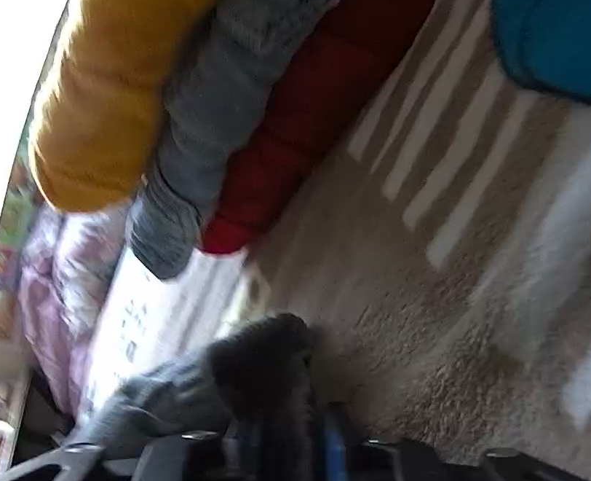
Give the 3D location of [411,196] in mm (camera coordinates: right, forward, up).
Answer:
(36, 166, 14)

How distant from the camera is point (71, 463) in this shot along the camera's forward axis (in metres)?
0.08

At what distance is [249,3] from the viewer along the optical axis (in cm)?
18.6

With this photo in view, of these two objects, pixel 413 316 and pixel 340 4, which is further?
pixel 340 4

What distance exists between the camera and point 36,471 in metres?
0.07

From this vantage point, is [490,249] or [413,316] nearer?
[490,249]

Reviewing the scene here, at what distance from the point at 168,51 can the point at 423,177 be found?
0.369ft

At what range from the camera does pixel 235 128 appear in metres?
0.22

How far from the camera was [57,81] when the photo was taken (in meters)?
0.21

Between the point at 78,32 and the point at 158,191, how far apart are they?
0.09 meters

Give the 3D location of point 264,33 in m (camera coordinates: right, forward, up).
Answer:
(-0.011, 0.190, 0.077)

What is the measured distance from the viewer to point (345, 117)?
22.8 centimetres

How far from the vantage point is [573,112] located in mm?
110

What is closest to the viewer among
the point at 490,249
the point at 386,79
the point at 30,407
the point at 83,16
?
the point at 490,249

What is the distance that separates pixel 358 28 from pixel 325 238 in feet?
0.28

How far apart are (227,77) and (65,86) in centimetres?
7.1

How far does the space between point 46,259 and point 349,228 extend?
1.49m

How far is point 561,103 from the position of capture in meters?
0.11

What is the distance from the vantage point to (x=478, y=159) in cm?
13.9

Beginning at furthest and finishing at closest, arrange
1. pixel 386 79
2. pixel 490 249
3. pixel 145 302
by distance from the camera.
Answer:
1. pixel 145 302
2. pixel 386 79
3. pixel 490 249

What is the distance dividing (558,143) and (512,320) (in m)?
0.04

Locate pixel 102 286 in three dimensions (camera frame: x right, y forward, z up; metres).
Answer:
(-0.491, 1.318, -0.112)

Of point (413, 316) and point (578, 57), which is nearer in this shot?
point (578, 57)
